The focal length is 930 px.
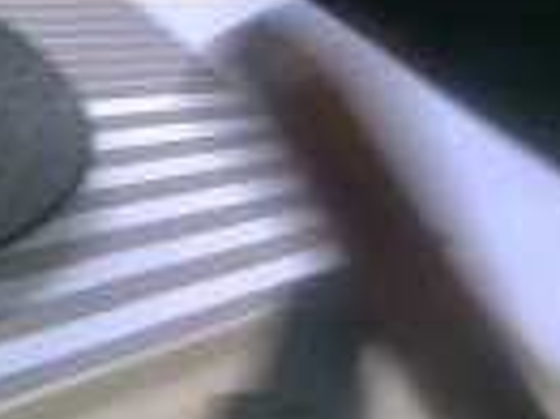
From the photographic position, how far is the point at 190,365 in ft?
0.871

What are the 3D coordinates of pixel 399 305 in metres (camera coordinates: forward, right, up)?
(0.094, 0.012, -0.010)

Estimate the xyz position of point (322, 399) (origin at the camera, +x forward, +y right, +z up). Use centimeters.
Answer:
(8.6, 0.4, -1.8)

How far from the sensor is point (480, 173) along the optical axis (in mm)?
479

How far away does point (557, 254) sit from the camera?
0.427 metres

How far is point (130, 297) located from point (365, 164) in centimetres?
21.2

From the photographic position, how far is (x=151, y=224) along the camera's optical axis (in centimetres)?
33.3

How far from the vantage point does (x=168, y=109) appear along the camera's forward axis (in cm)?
41.6

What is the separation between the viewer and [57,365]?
0.258m

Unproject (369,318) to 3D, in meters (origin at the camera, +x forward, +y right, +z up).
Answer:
(0.098, 0.010, -0.012)

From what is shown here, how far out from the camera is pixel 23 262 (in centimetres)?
29.2

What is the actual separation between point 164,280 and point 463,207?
0.177 metres

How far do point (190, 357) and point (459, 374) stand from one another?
0.561ft

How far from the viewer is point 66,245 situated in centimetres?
30.6

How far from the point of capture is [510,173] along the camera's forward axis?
494 millimetres

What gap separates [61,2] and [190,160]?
14.1 centimetres
